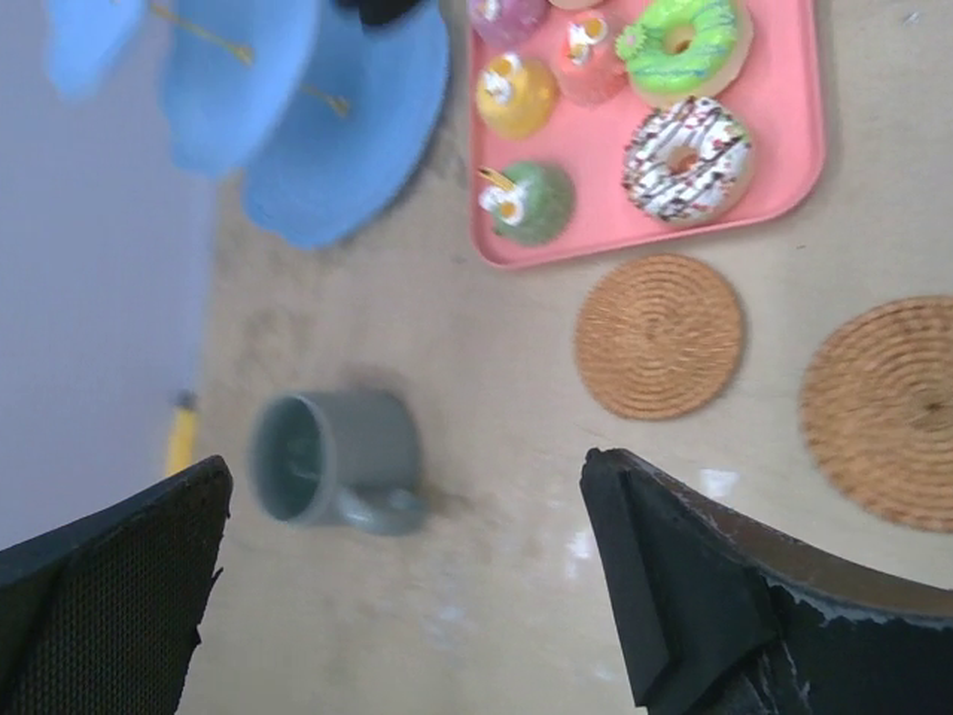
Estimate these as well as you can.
> To group a napkin with the pink tray seen at 773,96, which side of the photo, right or left, should it be placed on?
Right
> From the camera's own point of view, is the pink tray seen at 773,96 toward its right or left?
Right
